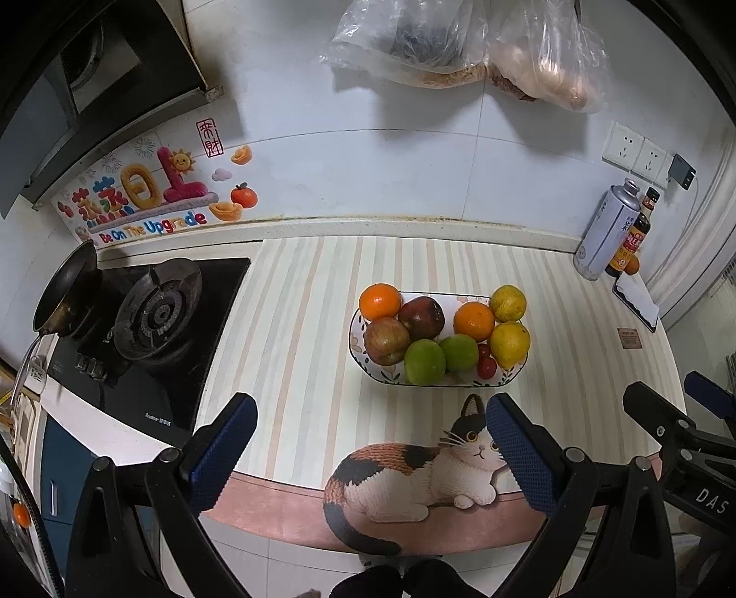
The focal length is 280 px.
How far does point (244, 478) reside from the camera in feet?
1.05

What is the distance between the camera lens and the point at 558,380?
37.8cm

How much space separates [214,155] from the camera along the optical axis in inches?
16.38

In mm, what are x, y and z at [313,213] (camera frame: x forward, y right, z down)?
(546, -117, -203)

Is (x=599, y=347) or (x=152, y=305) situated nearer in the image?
(x=599, y=347)

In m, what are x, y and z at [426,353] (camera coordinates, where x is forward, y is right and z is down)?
(0.347, 0.071, 0.051)

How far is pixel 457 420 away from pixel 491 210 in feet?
1.31

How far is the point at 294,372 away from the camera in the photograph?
1.361 feet

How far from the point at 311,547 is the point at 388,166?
1.971 ft

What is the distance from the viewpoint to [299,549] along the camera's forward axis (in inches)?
10.63

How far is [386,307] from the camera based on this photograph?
1.298ft

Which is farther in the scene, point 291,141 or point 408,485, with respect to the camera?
point 291,141

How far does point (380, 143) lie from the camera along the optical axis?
0.41 meters

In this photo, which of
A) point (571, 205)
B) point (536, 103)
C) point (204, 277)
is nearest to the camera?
point (536, 103)

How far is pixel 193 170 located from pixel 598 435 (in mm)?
892

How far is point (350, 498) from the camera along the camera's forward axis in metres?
0.31

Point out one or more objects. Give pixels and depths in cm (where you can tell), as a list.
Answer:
- striped mat (294, 331): 45.4 cm
- gas hob (156, 317): 46.4 cm
- dark pan (69, 294)

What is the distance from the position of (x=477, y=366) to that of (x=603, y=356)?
286 millimetres
